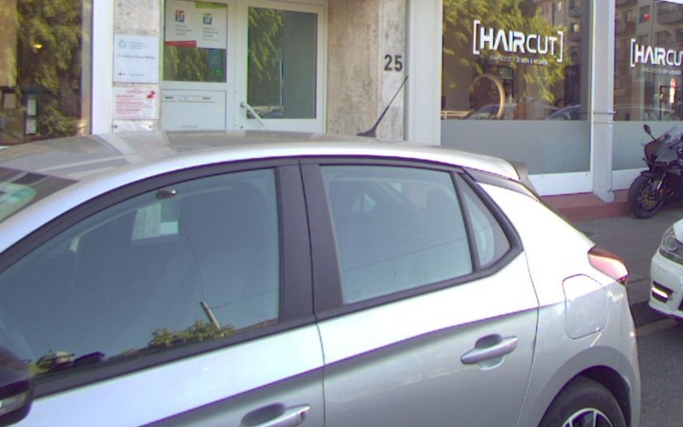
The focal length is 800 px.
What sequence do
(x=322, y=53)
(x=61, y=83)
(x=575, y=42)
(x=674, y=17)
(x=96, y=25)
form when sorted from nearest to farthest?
(x=96, y=25) → (x=61, y=83) → (x=322, y=53) → (x=575, y=42) → (x=674, y=17)

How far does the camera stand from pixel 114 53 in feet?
20.2

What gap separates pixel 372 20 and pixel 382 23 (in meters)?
0.14

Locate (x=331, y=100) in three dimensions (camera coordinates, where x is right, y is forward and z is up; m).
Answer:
(-0.10, 8.27, 1.12)

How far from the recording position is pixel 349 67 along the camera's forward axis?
798 centimetres

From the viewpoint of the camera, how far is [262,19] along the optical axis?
9408mm

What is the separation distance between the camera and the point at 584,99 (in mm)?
9964

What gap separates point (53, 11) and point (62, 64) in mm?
560

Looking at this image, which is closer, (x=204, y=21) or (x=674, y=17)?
(x=204, y=21)

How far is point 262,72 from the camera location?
9.43 m

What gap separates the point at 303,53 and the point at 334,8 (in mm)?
727

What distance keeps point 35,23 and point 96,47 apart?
7.46 ft

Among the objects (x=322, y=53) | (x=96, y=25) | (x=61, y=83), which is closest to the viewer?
(x=96, y=25)

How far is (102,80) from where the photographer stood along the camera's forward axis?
6.16 meters

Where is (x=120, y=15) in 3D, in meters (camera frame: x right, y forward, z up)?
(-1.66, 6.14, 1.44)

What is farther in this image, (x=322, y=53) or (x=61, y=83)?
(x=322, y=53)

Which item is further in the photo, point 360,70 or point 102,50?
point 360,70

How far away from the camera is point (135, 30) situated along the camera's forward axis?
6229mm

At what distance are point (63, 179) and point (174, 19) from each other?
18.4 ft

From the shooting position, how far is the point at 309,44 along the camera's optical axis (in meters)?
8.59

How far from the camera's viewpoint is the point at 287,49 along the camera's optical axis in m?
8.91

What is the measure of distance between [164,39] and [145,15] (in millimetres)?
961

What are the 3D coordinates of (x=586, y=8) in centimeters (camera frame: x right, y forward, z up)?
(311, 981, 250)
